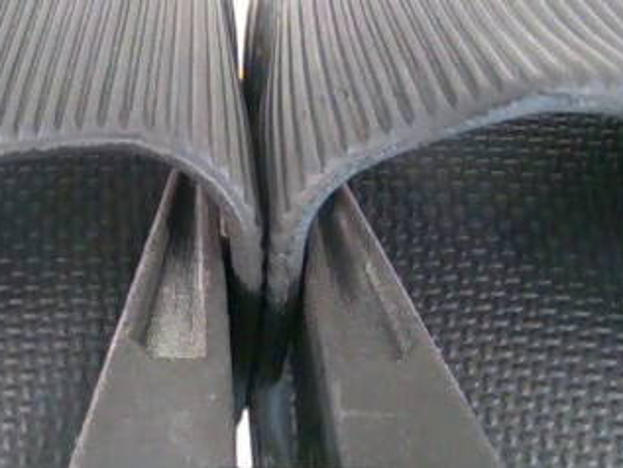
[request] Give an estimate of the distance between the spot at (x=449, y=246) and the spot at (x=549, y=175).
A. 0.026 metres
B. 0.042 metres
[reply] A
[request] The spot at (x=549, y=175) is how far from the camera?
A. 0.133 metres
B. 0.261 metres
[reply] A
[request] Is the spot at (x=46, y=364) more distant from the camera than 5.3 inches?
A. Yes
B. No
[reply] B
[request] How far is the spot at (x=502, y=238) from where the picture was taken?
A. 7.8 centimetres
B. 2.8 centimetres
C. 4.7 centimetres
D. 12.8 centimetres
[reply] D
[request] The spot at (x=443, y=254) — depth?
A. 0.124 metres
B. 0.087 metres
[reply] A
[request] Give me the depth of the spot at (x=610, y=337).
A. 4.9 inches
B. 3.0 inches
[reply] A
